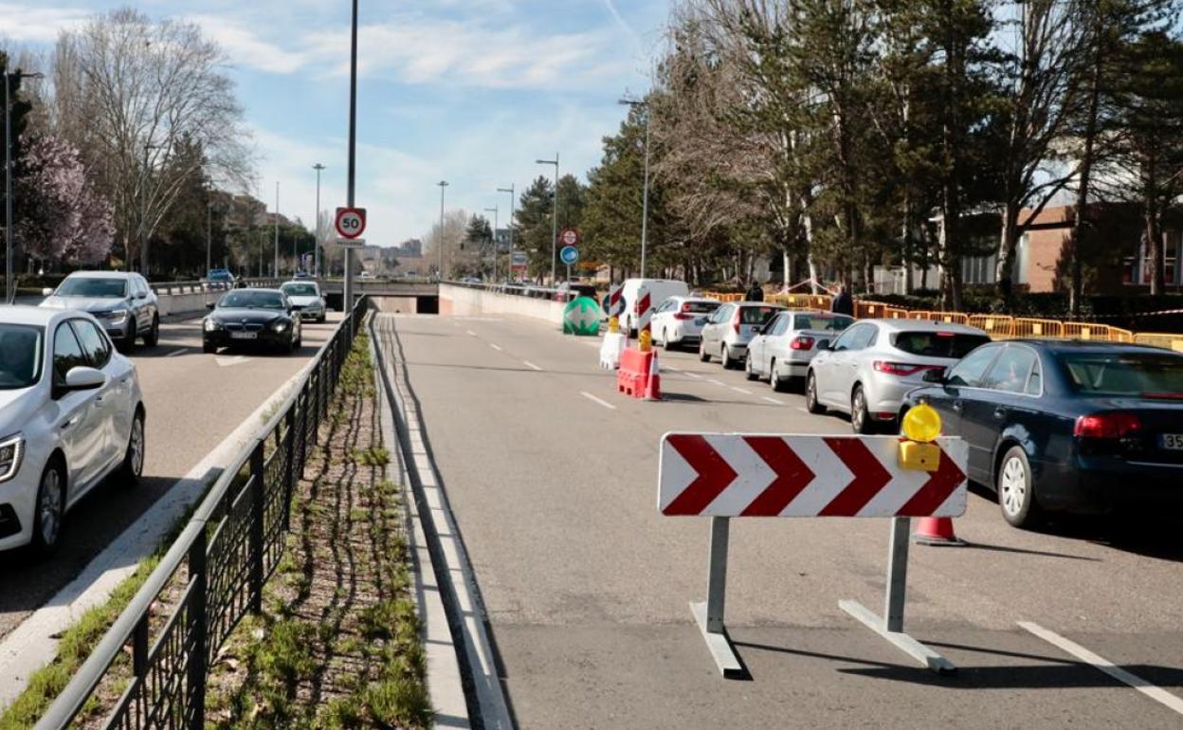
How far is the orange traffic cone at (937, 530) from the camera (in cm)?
889.8
